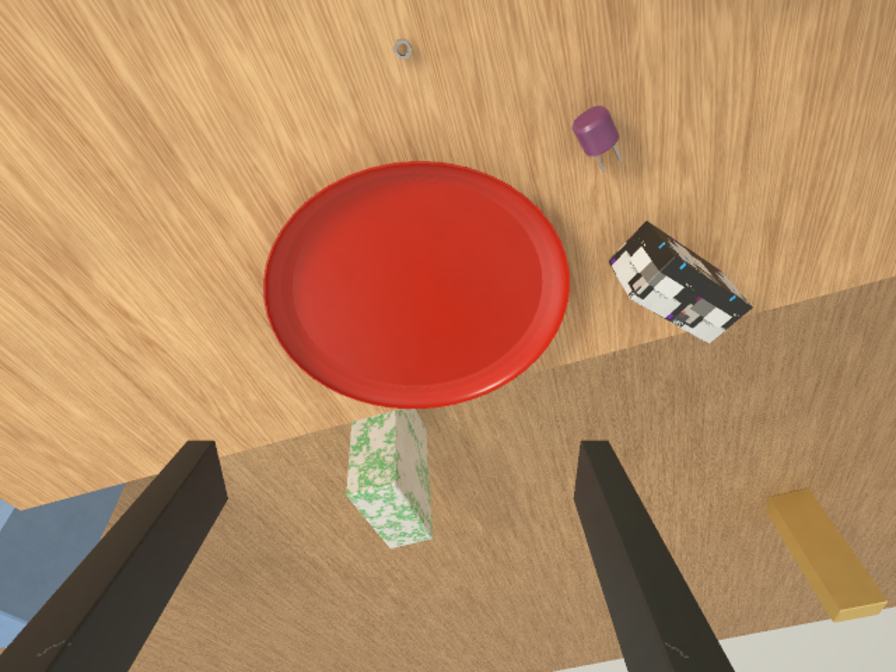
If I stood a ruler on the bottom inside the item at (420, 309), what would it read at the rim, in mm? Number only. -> 13
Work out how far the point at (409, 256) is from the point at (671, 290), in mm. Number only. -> 199
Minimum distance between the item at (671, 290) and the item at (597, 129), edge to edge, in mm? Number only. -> 66
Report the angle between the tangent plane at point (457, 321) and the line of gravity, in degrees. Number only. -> 90
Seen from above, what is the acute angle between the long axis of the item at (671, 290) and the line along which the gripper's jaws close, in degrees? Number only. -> 33
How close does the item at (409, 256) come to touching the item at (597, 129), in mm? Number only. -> 47
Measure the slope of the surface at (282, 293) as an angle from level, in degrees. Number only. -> 24
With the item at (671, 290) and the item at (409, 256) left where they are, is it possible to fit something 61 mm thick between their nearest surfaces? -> No
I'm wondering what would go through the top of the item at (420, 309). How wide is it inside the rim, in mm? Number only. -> 244
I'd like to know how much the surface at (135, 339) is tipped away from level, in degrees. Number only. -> 0
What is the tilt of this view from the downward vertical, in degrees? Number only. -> 41
